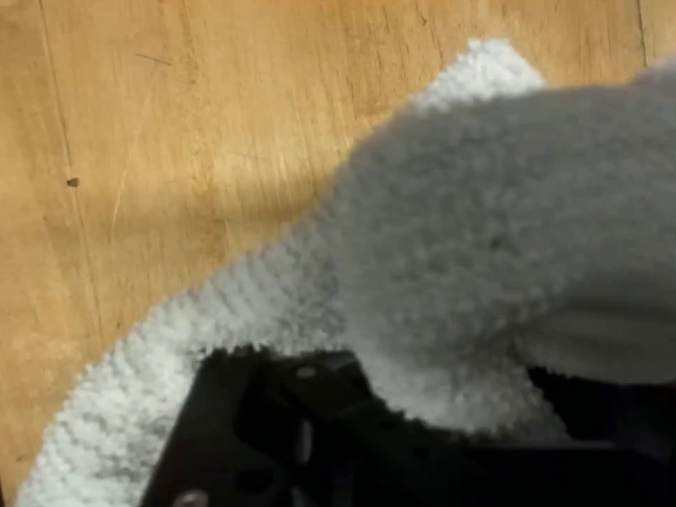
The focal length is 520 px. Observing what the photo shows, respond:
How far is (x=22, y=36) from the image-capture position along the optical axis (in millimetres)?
286

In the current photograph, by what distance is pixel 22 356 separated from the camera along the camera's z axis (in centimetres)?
29.5

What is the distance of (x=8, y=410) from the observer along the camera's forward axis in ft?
0.974

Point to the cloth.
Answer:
(522, 210)

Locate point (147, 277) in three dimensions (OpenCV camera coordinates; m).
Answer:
(-0.102, 0.013, 0.287)

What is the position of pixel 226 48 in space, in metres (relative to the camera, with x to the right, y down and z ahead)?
(-0.058, -0.108, 0.278)

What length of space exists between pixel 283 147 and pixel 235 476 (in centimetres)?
21.6

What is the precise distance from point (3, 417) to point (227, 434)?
265 mm

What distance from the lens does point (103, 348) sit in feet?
0.955

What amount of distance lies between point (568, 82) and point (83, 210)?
0.267 metres

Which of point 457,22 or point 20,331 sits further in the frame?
point 20,331

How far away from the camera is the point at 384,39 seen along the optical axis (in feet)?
0.892

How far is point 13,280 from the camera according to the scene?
29.3cm

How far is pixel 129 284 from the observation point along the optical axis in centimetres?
28.8

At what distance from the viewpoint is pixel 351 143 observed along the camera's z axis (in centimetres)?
27.6

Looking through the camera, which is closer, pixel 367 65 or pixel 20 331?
pixel 367 65
